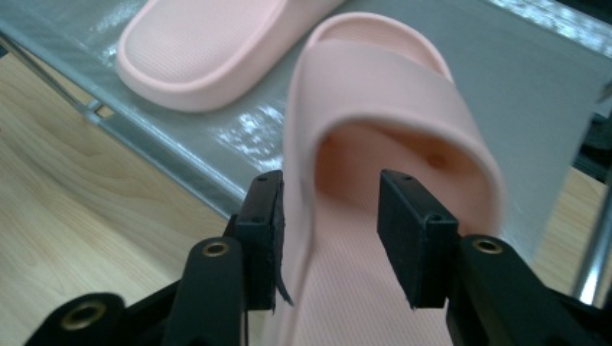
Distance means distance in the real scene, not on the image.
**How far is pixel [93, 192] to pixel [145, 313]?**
38.1 cm

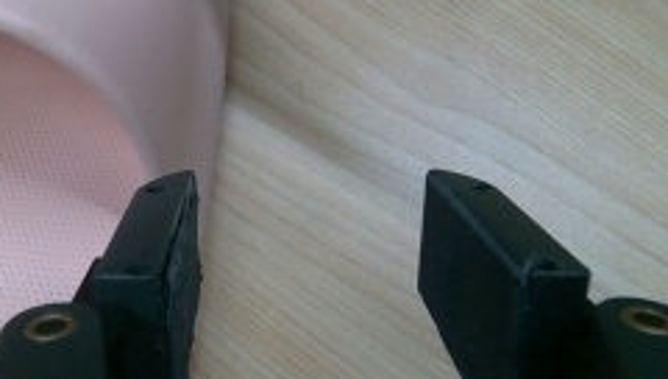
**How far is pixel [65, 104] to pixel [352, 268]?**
10.0 cm

